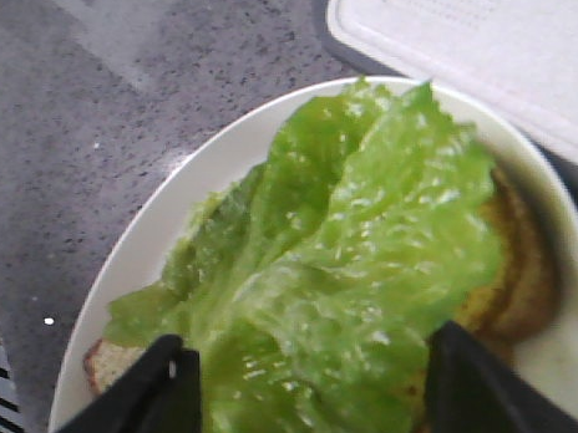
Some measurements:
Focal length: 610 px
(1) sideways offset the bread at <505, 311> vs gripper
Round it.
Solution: 4 centimeters right
